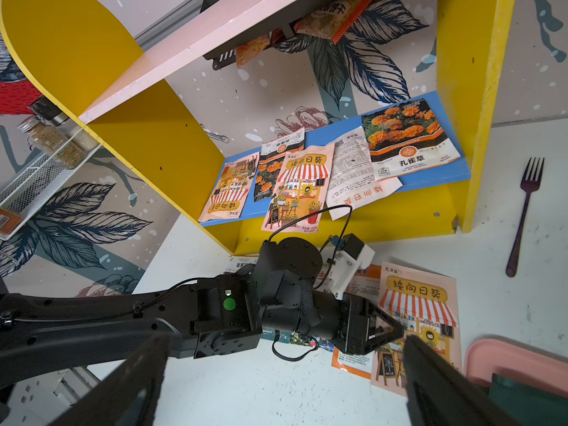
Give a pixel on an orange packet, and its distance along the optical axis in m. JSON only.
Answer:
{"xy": [353, 363], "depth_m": 0.381}

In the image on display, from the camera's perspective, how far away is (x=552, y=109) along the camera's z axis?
1.608 ft

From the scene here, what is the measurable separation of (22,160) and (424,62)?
95.7cm

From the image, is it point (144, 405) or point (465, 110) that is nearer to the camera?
point (144, 405)

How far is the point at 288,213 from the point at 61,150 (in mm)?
545

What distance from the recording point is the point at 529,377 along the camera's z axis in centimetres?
29.4

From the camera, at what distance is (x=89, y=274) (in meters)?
0.689

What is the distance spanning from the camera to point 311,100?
0.670 m

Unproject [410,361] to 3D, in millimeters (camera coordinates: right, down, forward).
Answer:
(44, 48, 84)

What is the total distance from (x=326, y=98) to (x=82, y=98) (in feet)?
1.739

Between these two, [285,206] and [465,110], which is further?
[285,206]

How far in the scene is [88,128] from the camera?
1.153ft

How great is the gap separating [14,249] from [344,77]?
0.889 metres

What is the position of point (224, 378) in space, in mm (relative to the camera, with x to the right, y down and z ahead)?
(-114, 294, 458)

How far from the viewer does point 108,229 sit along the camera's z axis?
2.384ft

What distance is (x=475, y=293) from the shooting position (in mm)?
367

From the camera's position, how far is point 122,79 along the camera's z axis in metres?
0.358

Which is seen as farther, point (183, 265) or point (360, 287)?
point (183, 265)
